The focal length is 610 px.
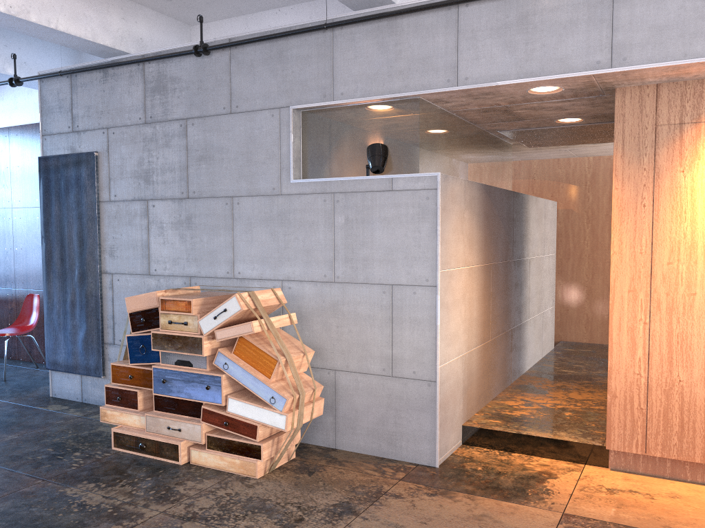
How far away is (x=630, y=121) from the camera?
13.7ft

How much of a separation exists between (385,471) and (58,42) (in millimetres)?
4788

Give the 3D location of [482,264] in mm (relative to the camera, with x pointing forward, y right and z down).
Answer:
(5290, 901, -113)

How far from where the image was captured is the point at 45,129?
622 centimetres

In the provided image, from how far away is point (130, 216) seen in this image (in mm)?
5744

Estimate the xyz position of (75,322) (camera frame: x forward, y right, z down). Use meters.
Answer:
(6.13, -3.05, 0.45)

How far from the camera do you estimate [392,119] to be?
15.0ft

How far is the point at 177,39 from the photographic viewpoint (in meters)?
6.44

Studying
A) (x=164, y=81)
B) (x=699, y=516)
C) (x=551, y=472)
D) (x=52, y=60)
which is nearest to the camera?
(x=699, y=516)

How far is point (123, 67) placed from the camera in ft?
18.6

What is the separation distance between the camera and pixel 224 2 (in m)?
5.94

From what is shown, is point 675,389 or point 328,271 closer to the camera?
point 675,389

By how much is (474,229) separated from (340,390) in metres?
1.72

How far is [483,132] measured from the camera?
5.85m

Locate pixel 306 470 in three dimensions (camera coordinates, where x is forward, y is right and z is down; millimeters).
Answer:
(4410, -518, 1400)

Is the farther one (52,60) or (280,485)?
(52,60)

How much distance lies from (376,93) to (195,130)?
5.84 feet

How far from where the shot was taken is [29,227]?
8.04 m

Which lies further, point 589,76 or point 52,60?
point 52,60

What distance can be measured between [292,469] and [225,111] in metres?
2.97

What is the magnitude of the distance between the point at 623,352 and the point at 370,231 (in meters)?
2.01

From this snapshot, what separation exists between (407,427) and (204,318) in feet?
5.54

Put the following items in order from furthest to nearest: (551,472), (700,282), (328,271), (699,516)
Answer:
(328,271) → (551,472) → (700,282) → (699,516)
